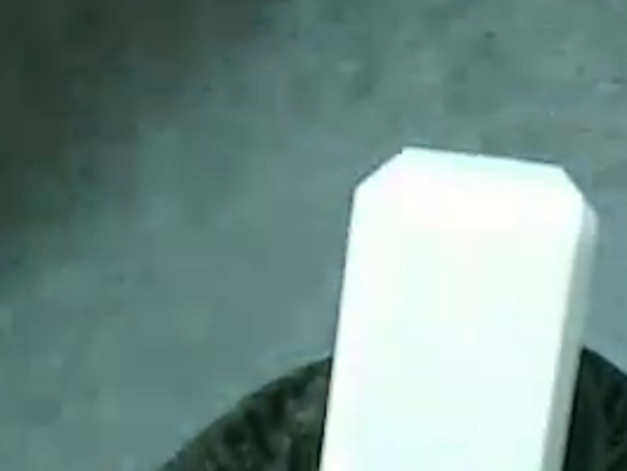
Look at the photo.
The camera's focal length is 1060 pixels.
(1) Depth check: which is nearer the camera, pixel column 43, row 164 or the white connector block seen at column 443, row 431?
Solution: white connector block seen at column 443, row 431
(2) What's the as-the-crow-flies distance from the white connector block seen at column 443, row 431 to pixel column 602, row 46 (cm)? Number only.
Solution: 15.3
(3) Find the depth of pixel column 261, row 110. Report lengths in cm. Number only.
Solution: 26.9
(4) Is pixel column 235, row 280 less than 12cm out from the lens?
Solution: No
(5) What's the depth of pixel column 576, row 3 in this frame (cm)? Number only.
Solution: 24.0
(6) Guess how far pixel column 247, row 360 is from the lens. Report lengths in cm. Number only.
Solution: 26.4
